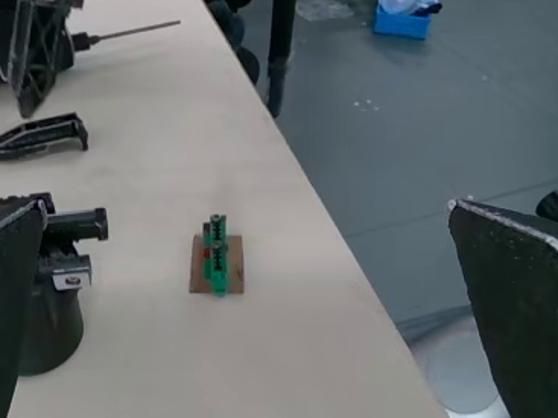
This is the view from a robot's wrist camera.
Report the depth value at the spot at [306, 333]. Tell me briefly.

The camera is 29.4 cm from the spot at [306, 333].

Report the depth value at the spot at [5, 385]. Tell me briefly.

The camera is 7.9 cm from the spot at [5, 385].

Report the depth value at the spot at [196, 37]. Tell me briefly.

The camera is 51.0 cm from the spot at [196, 37].

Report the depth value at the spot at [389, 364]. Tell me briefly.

The camera is 28.5 cm from the spot at [389, 364].

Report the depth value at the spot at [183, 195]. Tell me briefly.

The camera is 36.0 cm from the spot at [183, 195].

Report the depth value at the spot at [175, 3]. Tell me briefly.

The camera is 55.8 cm from the spot at [175, 3].

